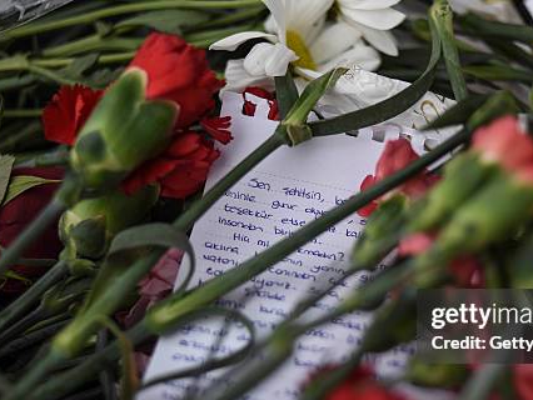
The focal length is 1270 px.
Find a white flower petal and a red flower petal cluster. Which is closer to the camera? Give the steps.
White flower petal: pixel (239, 40), depth ≈ 50.7 cm
Red flower petal cluster: pixel (163, 83), depth ≈ 41.0 cm
Depths: 41.0 < 50.7
Answer: red flower petal cluster
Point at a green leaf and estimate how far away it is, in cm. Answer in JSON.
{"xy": [387, 104], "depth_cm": 45.5}
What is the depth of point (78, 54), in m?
0.561
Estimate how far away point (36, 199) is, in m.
0.497
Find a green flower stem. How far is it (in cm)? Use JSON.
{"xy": [232, 276], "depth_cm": 40.2}
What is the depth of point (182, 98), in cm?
41.7
